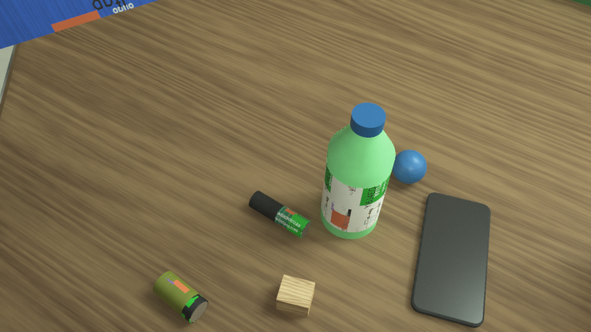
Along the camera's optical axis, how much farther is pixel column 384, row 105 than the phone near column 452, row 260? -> 14.5 cm
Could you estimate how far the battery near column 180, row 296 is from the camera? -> 48.2 cm
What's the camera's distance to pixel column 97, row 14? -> 39.3 cm
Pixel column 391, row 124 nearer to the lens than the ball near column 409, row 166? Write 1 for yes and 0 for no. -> 0
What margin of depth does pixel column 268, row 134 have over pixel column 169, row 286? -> 15.3 cm
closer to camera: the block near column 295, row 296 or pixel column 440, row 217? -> the block near column 295, row 296
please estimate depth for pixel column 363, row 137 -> 44.7 cm
